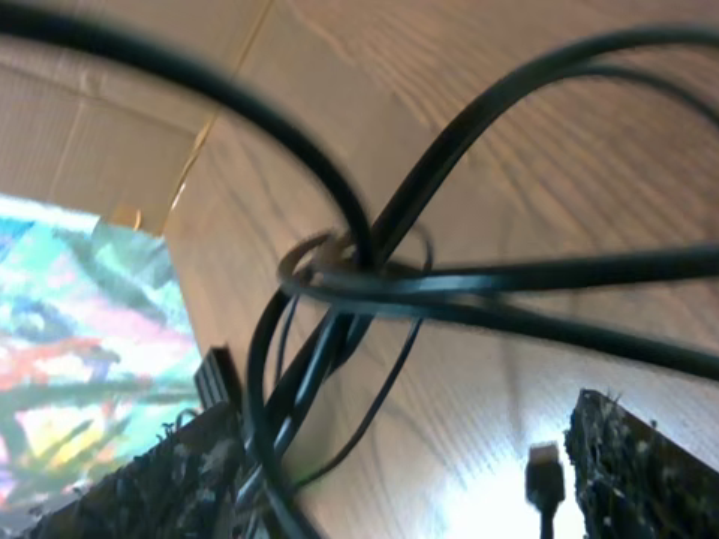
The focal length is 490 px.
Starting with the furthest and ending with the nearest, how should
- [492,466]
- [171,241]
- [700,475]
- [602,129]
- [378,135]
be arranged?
[171,241], [378,135], [492,466], [602,129], [700,475]

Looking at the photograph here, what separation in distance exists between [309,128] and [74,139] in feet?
1.355

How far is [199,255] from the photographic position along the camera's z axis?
2.545ft

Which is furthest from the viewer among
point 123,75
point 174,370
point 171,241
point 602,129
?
point 174,370

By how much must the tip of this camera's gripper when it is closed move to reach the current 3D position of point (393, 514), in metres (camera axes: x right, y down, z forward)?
(0.022, 0.168, 0.305)

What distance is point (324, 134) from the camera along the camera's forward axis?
572mm

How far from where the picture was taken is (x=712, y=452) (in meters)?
0.244

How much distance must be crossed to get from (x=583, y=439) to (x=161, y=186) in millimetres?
900

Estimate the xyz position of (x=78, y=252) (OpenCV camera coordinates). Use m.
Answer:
(-0.499, -0.031, 0.895)

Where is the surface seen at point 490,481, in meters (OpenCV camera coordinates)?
(0.093, 0.150, 0.338)

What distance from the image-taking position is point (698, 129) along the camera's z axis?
27.4 centimetres

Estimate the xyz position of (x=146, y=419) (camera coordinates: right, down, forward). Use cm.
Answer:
(-53.7, 38.0, 126.1)

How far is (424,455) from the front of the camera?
385 millimetres

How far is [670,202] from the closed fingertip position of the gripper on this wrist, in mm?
269

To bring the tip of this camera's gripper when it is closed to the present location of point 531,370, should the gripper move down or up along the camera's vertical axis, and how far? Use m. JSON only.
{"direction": "down", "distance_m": 0.036}

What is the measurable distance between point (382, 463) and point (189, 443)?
36.9 cm

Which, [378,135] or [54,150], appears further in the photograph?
[54,150]

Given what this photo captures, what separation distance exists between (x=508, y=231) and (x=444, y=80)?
16.8 cm

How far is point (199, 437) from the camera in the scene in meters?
0.081

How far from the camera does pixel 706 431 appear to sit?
247mm

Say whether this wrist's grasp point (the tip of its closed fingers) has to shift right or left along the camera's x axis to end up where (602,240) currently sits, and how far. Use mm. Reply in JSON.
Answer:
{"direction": "right", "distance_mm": 153}

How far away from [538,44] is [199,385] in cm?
55.9

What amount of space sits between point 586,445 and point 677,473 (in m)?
0.022

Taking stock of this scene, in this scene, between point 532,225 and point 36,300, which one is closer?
point 532,225

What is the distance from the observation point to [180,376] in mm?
1217

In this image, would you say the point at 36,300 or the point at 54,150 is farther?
the point at 36,300

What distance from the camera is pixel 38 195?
2.613 ft
